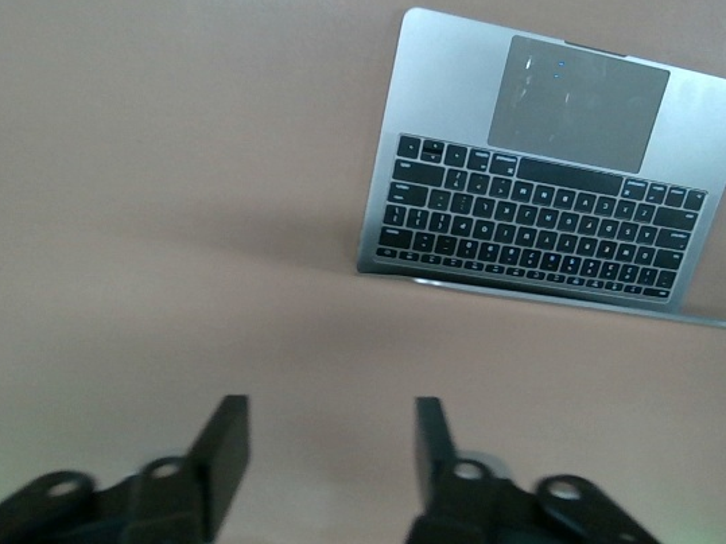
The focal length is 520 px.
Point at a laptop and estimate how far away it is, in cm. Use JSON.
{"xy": [546, 166], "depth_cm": 42.1}
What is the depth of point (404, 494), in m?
0.506
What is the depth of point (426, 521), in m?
0.091
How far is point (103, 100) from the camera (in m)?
0.378
